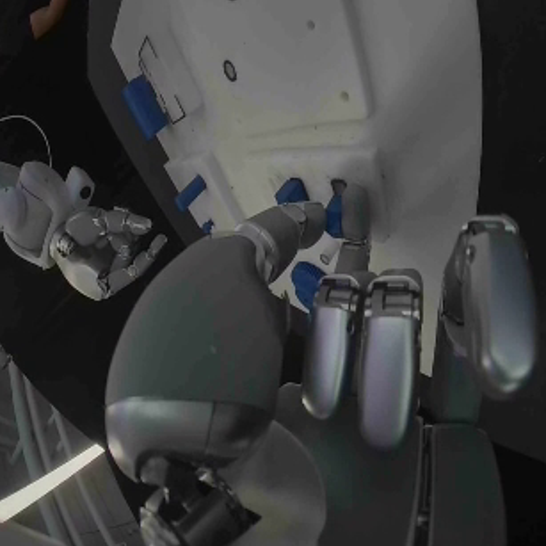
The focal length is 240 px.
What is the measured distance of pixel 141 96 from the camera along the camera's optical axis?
8.93 inches

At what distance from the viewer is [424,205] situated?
0.110 metres

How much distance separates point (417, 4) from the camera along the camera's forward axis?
57mm

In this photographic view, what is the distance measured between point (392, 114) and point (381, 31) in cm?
3.2

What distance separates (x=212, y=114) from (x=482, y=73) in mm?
197

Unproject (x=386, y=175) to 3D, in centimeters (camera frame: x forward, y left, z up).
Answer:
(11.7, -6.1, 4.2)

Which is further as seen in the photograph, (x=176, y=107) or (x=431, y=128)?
(x=176, y=107)

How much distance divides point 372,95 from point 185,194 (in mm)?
213

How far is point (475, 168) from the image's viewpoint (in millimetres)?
79

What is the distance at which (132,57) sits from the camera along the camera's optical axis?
0.226 m

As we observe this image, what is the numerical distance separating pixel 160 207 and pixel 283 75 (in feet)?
2.013

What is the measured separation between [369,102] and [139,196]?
723mm

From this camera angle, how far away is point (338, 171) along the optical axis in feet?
0.427

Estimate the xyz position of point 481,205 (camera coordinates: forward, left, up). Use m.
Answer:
(0.087, -0.098, 0.024)

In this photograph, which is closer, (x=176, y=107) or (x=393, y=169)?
(x=393, y=169)

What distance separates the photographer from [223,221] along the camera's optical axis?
11.65 inches

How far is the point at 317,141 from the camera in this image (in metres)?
0.136

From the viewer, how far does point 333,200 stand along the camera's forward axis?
0.437ft

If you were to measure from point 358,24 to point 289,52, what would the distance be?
1.45 inches

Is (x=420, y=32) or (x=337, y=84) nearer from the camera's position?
(x=420, y=32)

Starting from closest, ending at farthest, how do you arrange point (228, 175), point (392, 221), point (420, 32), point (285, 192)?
point (420, 32) → point (392, 221) → point (285, 192) → point (228, 175)

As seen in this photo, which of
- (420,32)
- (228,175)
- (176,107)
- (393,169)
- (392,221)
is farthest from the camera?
(228,175)

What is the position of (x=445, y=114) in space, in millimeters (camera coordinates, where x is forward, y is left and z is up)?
(76, -71, 52)
